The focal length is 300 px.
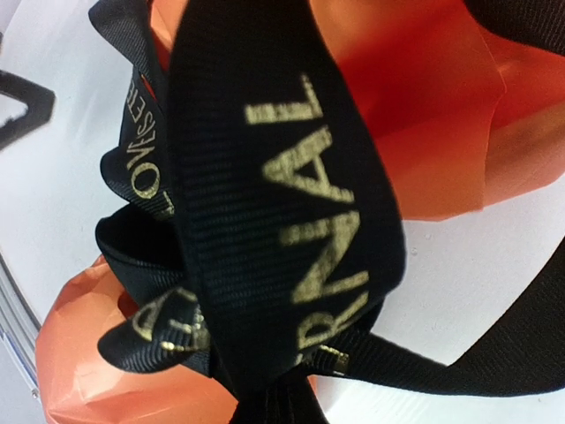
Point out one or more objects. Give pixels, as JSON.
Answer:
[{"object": "ribbon", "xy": [274, 177]}]

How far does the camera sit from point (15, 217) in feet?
0.80

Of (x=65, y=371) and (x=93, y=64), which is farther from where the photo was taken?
(x=93, y=64)

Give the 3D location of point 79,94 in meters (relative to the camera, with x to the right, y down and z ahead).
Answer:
(-0.161, -0.096, 0.201)

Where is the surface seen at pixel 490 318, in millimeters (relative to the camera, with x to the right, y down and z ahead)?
(99, 49, 111)

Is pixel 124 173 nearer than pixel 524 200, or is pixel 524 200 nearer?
pixel 124 173

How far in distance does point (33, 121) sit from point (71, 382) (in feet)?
0.39

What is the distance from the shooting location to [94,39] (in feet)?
0.65

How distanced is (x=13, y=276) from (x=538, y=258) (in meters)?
0.45

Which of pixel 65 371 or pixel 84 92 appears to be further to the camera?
pixel 84 92

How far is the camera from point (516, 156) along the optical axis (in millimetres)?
104

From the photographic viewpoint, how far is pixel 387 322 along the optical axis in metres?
0.13

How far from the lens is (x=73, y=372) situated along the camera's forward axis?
9.6cm

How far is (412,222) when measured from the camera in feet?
0.41

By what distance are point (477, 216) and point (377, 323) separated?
67 mm

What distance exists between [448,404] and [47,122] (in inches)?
9.50

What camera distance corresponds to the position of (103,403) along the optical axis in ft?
0.32

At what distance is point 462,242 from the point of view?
0.12m
